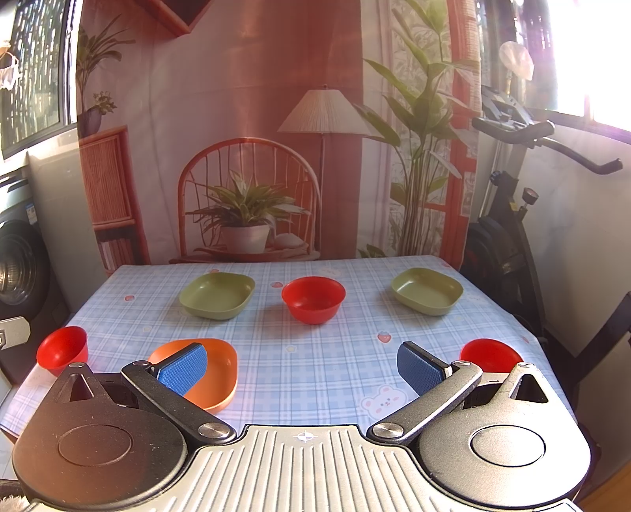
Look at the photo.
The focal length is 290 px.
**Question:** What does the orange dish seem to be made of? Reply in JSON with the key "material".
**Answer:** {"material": "plastic"}

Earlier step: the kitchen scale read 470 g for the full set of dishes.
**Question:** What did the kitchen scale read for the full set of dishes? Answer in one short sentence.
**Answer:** The kitchen scale read 470 g.

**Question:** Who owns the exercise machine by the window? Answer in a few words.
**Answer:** Can't tell from the photo

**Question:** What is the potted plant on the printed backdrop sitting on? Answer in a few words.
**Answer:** A chair with a rounded back

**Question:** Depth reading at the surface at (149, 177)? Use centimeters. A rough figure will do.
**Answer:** 74 cm.

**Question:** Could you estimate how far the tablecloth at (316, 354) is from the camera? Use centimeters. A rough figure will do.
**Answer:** 47 cm.

